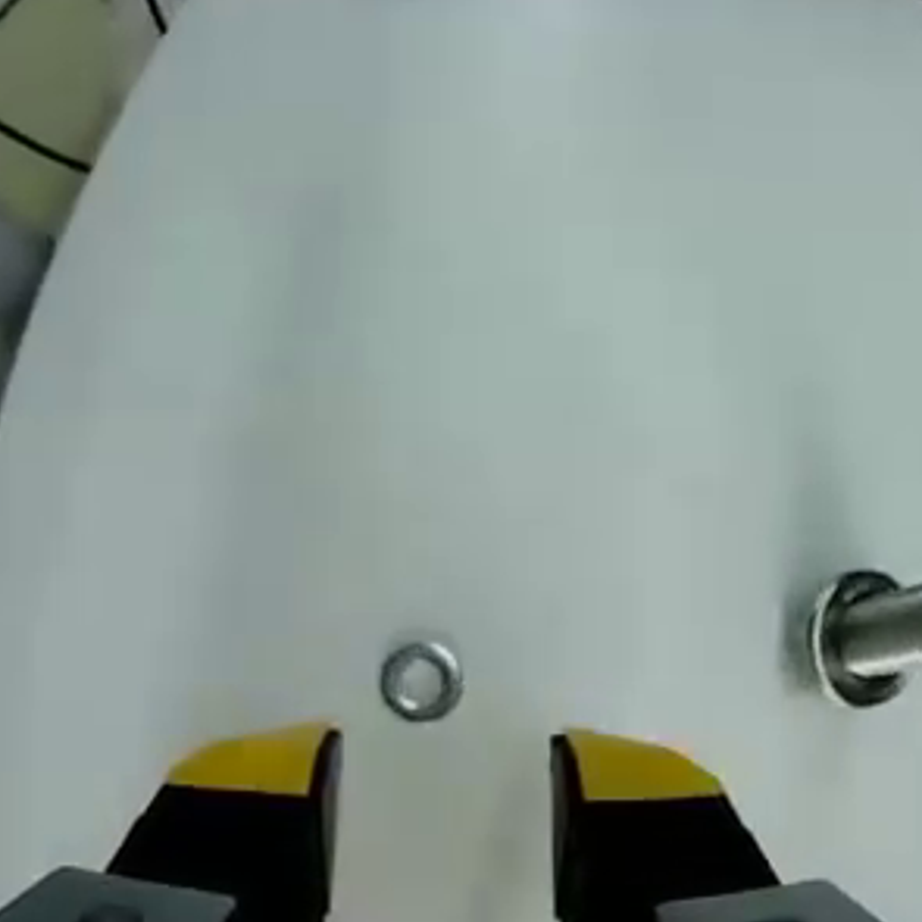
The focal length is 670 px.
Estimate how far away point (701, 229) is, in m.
0.190
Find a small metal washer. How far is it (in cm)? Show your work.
Pixel: (417, 676)
Opposite edges: (382, 682), (461, 682)
Size in pixels = 461 - 382 = 79 px
Actual size ≈ 1.8 cm
Distance from the camera = focal length * actual size / size in pixels = 670 * 1.8 / 79 = 15.3 cm
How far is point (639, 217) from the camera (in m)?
0.192
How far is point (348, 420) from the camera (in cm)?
17.1
